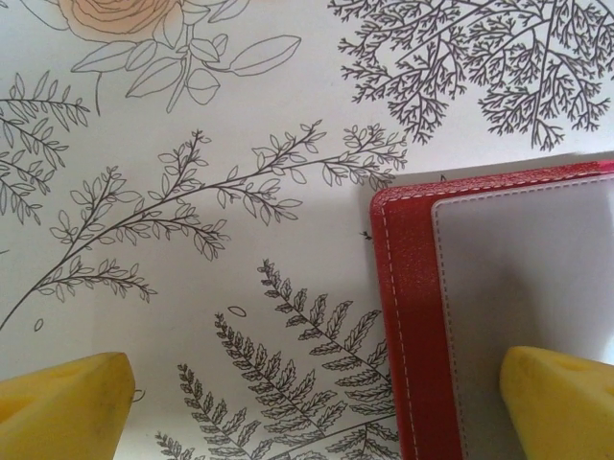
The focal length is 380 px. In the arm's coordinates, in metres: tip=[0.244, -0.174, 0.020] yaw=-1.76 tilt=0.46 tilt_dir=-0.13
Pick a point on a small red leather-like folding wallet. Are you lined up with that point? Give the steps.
Small red leather-like folding wallet: pixel (495, 263)
Spot straight below the gripper: (318, 355)
Offset right in the image: about 0.046 m
Offset up in the image: about 0.026 m
Image right, in the arm's axes = (cos(yaw), sin(yaw)) = (cos(-1.76), sin(-1.76)) = (-0.188, -0.982)
Image up, in the arm's axes = (-sin(yaw), cos(yaw)) = (0.982, -0.188)
Move = offset right * image right + offset up * image up = 0.046 * (-0.188, -0.982) + 0.026 * (0.982, -0.188) = (0.017, -0.050) m
Target = tip + move = (0.244, -0.174) + (0.017, -0.050) = (0.261, -0.224) m
Length of the move = sqrt(0.017^2 + (-0.050)^2) = 0.053 m
Lined up (within 0.02 m)? 0.053 >= 0.02, so no
